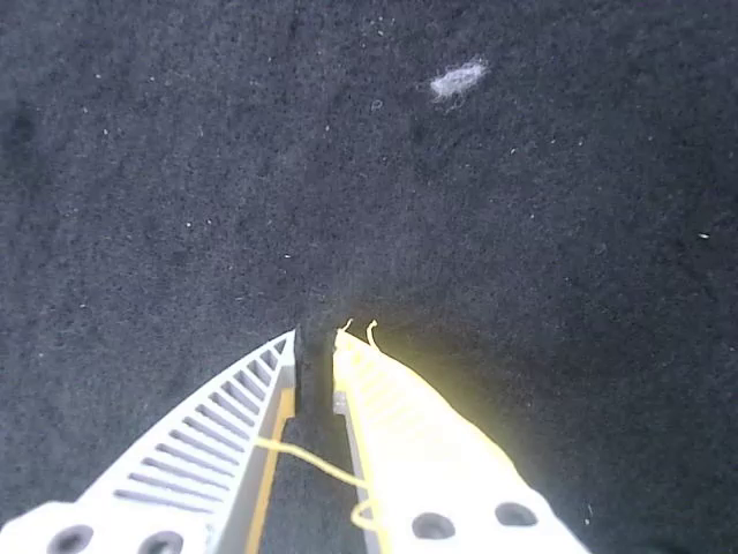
Input: Which of the two, pixel 461,473 or pixel 722,323, is further from the camera?
a) pixel 722,323
b) pixel 461,473
Output: a
Input: How much is the distance from pixel 314,352 to pixel 461,473?
a) 60 millimetres
b) 91 millimetres
Output: a
Input: Give the 3D distance separating pixel 287,75 and pixel 418,104.
a) 69 millimetres
b) 136 millimetres
c) 35 millimetres
Output: c
Input: does pixel 418,104 exceed 70 millimetres in distance from the camera
a) No
b) Yes
Output: b
Input: For this image, determine the depth of pixel 141,186.
a) 139 millimetres
b) 69 millimetres
Output: a
